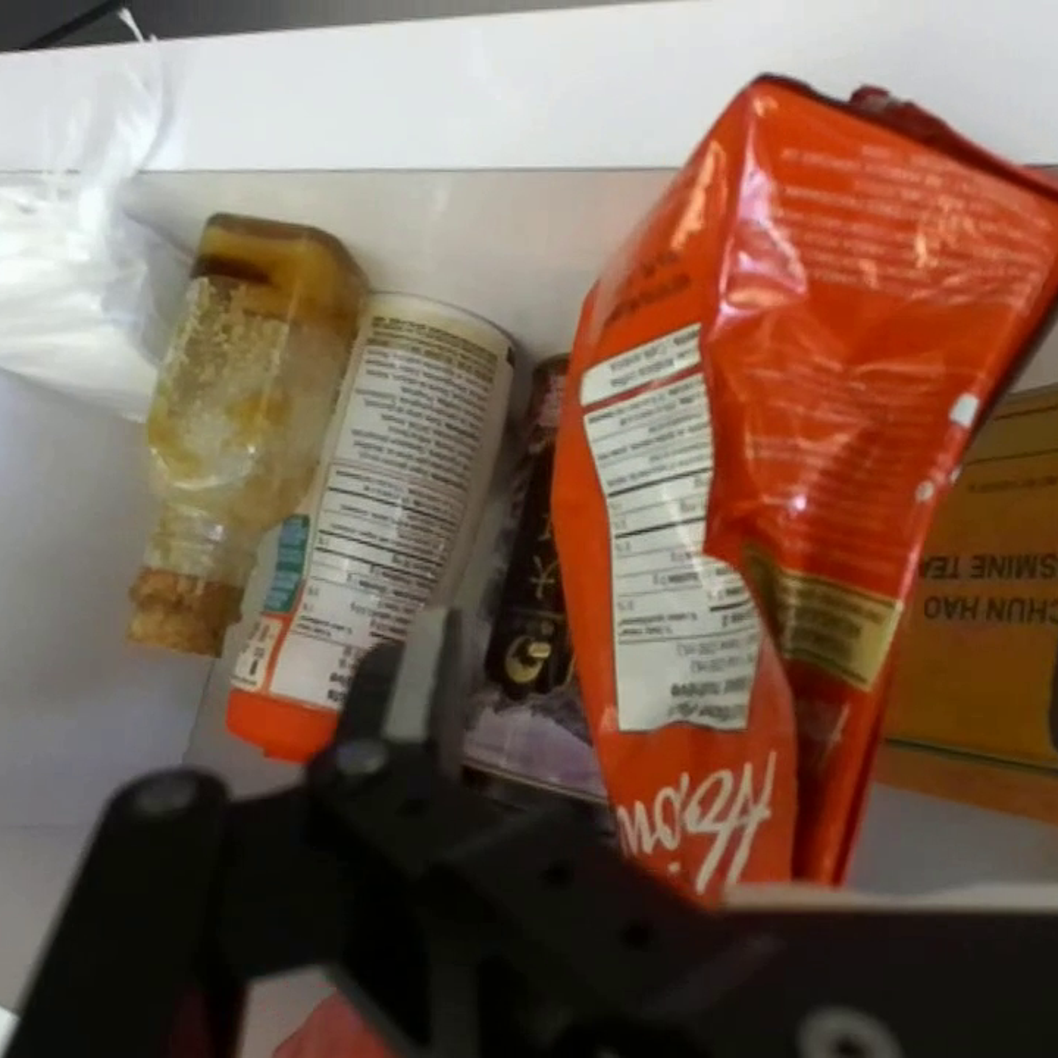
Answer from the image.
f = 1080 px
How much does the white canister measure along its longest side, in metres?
0.145
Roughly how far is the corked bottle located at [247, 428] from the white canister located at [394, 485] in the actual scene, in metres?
0.048
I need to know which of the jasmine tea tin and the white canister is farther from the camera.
white canister
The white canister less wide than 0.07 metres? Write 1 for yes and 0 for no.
1
